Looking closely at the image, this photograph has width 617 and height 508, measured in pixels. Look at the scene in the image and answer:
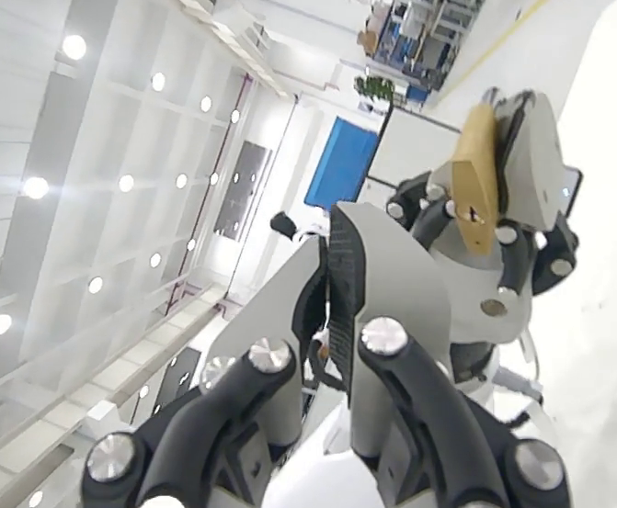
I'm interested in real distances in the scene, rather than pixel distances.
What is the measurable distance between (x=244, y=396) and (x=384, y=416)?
0.092 feet

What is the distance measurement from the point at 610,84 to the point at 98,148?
5.068 metres

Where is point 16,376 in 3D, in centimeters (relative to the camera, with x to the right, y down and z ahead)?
(-308.3, 130.2, 463.1)

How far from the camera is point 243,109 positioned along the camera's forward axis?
22.940 feet

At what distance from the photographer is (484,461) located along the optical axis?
0.068 meters

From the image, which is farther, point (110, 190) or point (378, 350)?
point (110, 190)

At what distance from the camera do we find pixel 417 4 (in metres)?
5.525

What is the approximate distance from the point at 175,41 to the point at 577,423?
5.898 m

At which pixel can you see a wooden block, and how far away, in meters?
(476, 186), 0.148 meters

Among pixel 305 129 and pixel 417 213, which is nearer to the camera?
pixel 417 213

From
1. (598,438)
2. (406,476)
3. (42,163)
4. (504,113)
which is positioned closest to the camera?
(406,476)

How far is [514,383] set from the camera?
268mm

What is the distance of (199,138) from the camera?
22.016 feet

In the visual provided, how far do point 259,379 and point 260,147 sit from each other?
720.4cm

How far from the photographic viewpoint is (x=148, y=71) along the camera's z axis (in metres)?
4.931

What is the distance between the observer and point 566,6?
2821 mm

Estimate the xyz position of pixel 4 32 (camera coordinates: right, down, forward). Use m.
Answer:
(-2.309, -1.691, 3.180)

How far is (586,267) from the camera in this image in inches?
15.69
